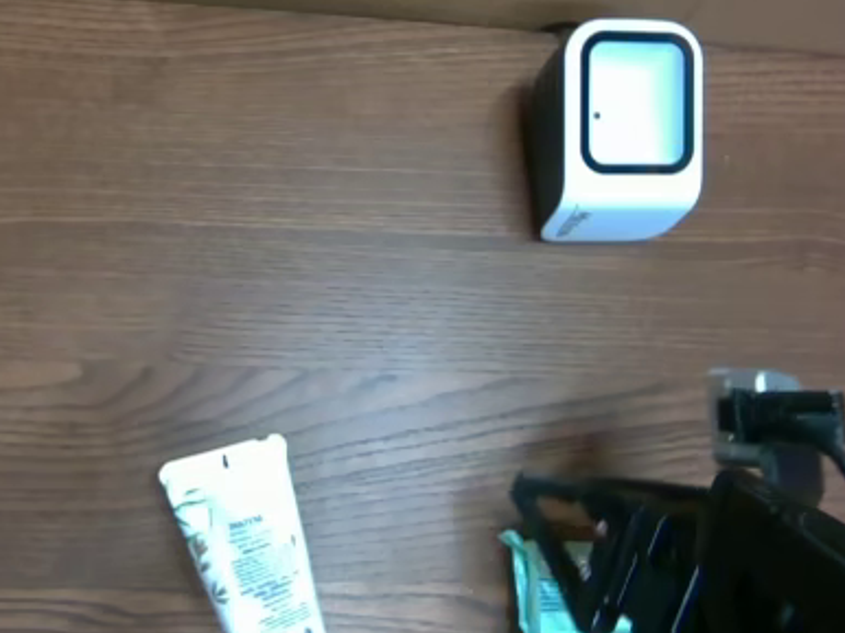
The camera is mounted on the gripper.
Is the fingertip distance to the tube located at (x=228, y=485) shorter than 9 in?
no

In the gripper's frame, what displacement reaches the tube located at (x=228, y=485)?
left by 1.9 in, then down by 8.1 in, then forward by 8.6 in

